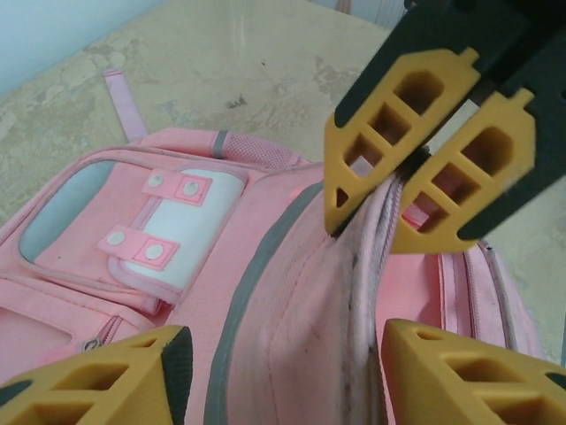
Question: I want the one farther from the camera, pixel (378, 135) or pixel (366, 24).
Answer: pixel (366, 24)

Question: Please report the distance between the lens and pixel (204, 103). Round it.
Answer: 18 inches

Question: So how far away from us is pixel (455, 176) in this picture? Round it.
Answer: 4 inches

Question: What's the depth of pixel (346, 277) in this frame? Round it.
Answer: 3 inches

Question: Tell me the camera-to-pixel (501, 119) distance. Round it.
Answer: 3 inches

